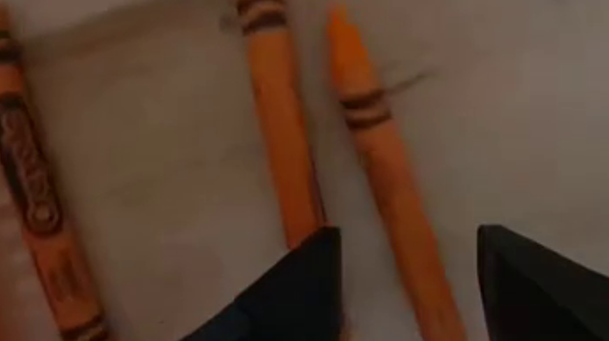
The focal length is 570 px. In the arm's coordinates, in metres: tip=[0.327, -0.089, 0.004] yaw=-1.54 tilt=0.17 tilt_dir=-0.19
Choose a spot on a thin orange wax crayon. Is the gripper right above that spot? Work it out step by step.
Thin orange wax crayon: at (396, 215)
Spot straight below the gripper: (414, 242)
Error right in the image ≈ -0.004 m
Error up in the image ≈ 0.005 m
Image right, in the arm's axes = (cos(yaw), sin(yaw)) = (cos(-1.54), sin(-1.54)) = (0.031, -1.000)
Image up, in the arm's axes = (-sin(yaw), cos(yaw)) = (1.000, 0.031)
Move = error right × image right + error up × image up = -0.004 × (0.031, -1.000) + 0.005 × (1.000, 0.031) = (0.005, 0.004) m
Target = tip + move = (0.327, -0.089) + (0.005, 0.004) = (0.332, -0.085) m
Length of the move = √(0.005² + 0.004²) = 0.006 m
Lined up (within 0.02 m)? 0.006 < 0.02, so yes
